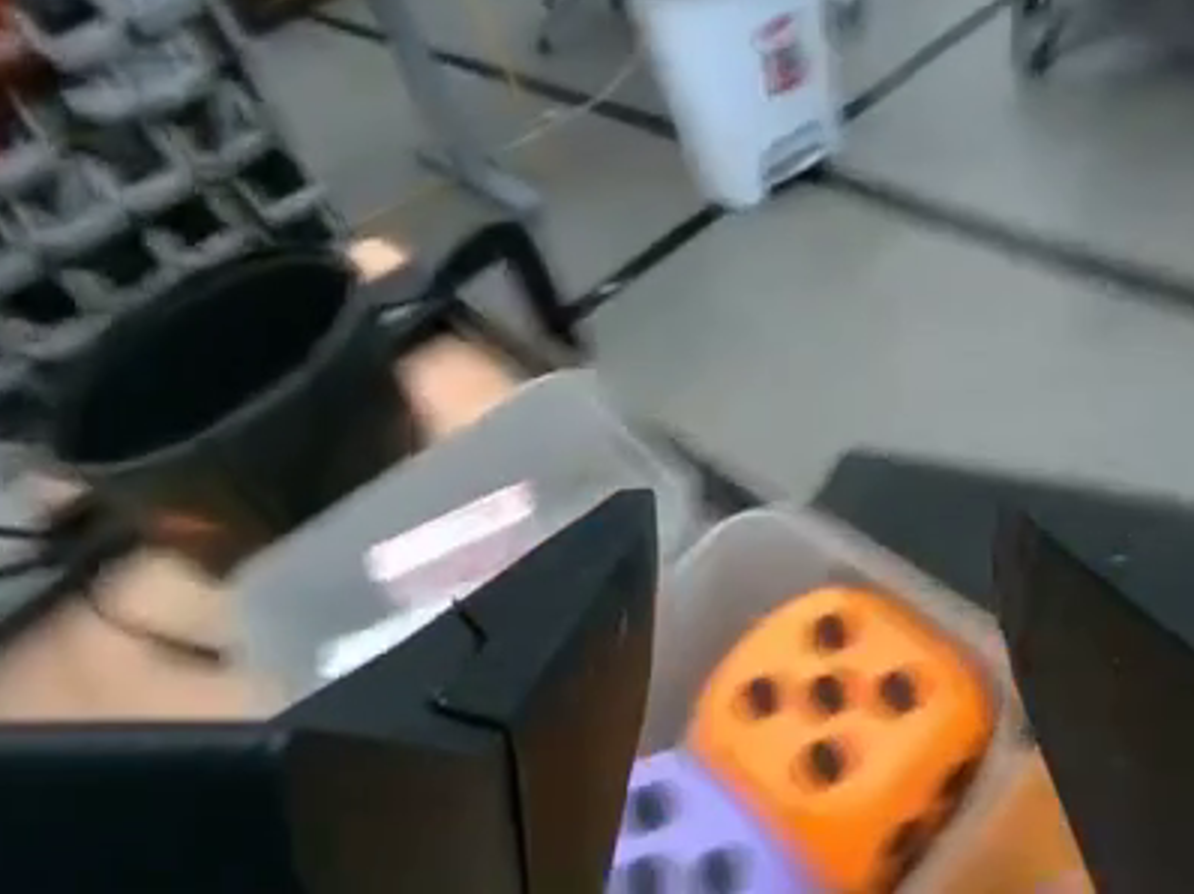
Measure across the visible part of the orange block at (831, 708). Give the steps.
True span ≈ 8.7 cm
Edges: (753, 630), (943, 820)
Span in the image = √((943 - 753)² + (820 - 630)²) = 269 px
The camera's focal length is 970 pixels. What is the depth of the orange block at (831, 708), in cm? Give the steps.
Distance from the camera = focal length × true span / span in the image = 970 × 8.7 / 269 = 31.4 cm
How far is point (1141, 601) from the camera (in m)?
0.074
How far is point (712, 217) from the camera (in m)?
2.315
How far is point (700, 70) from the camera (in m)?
2.029
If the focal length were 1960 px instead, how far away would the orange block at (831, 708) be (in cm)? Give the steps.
Distance from the camera = focal length × true span / span in the image = 1960 × 8.7 / 269 = 63.4 cm
